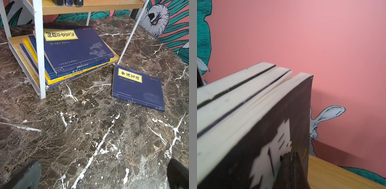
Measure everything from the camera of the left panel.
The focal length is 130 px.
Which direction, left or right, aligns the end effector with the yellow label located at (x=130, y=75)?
Right.
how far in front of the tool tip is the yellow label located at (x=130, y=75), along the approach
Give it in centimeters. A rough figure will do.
Roughly 38 centimeters.
